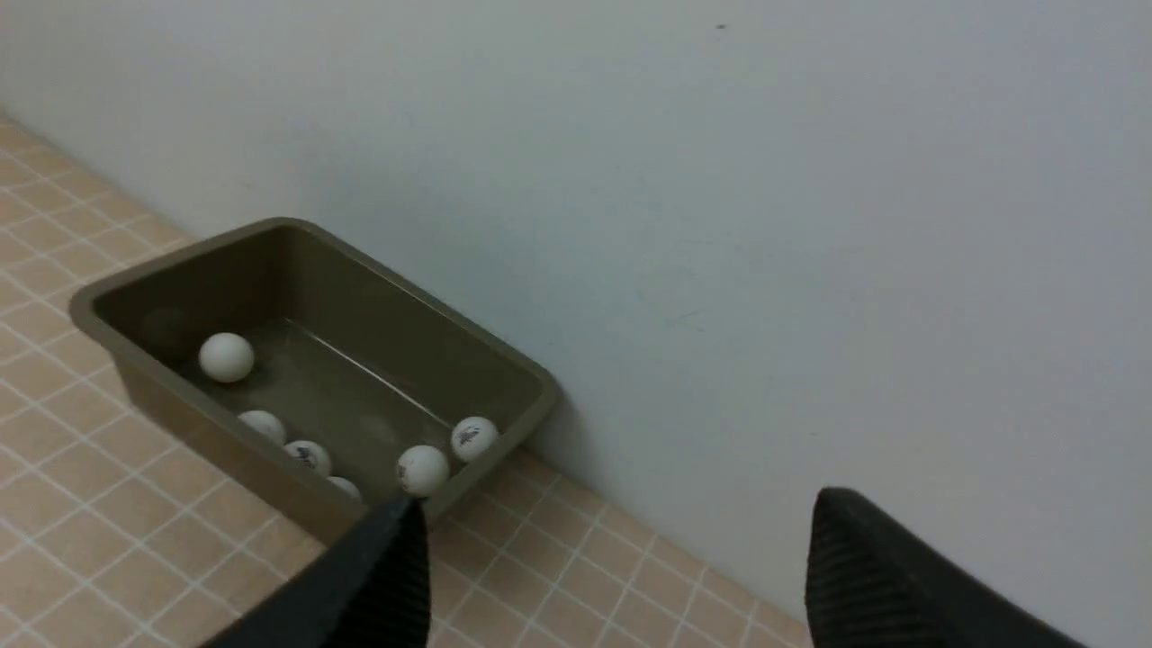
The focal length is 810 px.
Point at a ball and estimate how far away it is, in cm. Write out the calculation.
Position in the image: (226, 349)
Endpoints: (226, 333), (226, 382)
Size in the image = 382 - 333 = 49 px
Physical size ≈ 3.9 cm
Distance from the camera = focal length × physical size / size in the image = 810 × 3.9 / 49 = 64.5 cm
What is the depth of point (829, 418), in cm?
58.7
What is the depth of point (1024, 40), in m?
0.43
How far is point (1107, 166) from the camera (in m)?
0.44
